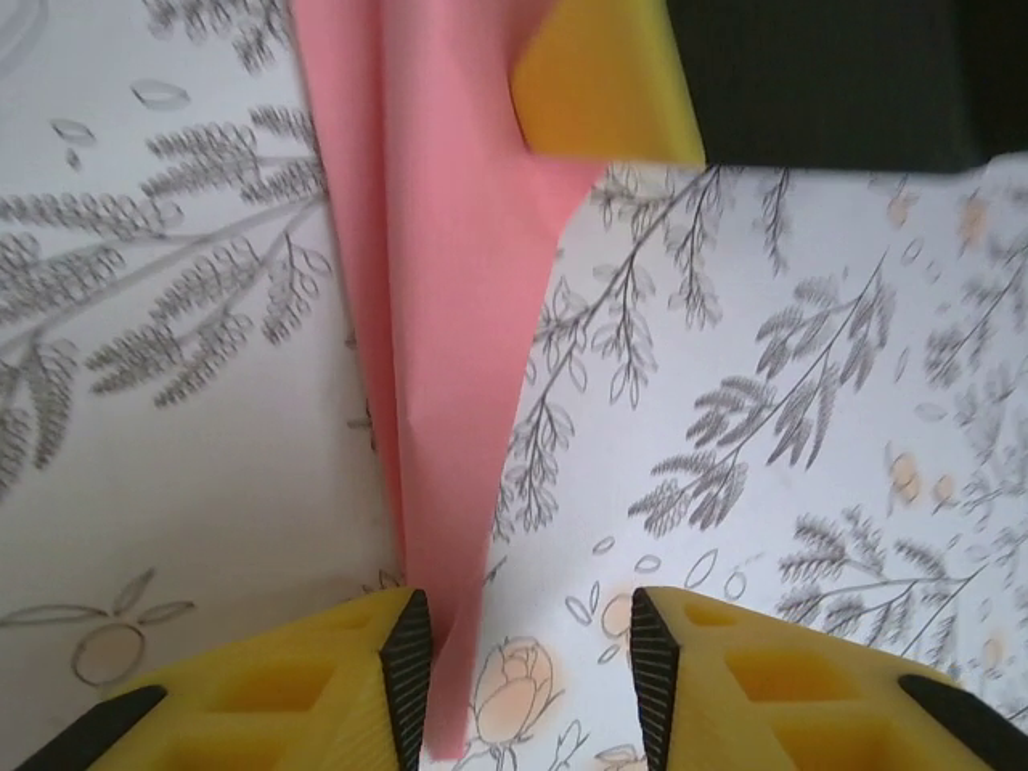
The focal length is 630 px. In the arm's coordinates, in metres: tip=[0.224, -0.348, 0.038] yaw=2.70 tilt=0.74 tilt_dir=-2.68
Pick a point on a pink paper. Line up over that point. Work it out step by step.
Pink paper: at (452, 217)
Spot straight below the gripper: (476, 591)
Error right in the image ≈ -0.008 m
Error up in the image ≈ 0.065 m
Image right, in the arm's axes = (cos(yaw), sin(yaw)) = (cos(2.70), sin(2.70)) = (-0.904, 0.427)
Image up, in the arm's axes = (-sin(yaw), cos(yaw)) = (-0.427, -0.904)
Move = error right × image right + error up × image up = -0.008 × (-0.904, 0.427) + 0.065 × (-0.427, -0.904) = (-0.021, -0.062) m
Target = tip + move = (0.224, -0.348) + (-0.021, -0.062) = (0.203, -0.410) m
Length of the move = √((-0.021)² + (-0.062)²) = 0.065 m
Lined up to begin with (within 0.02 m)? 0.065 ≥ 0.02, so no
